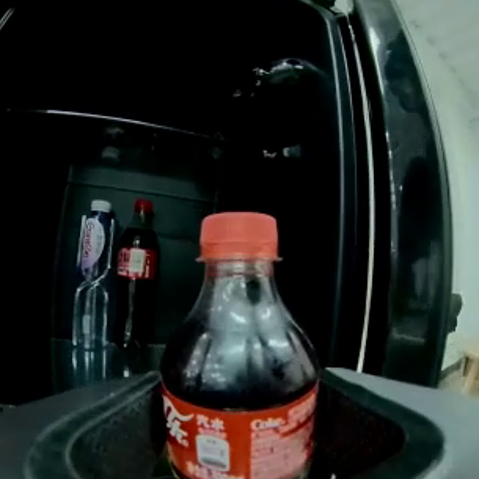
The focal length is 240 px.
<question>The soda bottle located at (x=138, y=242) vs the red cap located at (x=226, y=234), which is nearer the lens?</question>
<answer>the red cap</answer>
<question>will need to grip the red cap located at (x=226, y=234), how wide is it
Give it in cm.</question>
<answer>about 1.6 centimeters</answer>
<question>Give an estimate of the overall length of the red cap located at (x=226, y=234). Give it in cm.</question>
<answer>about 2.7 centimeters</answer>
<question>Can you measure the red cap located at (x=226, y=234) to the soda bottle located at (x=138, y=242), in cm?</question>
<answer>about 31.6 centimeters</answer>
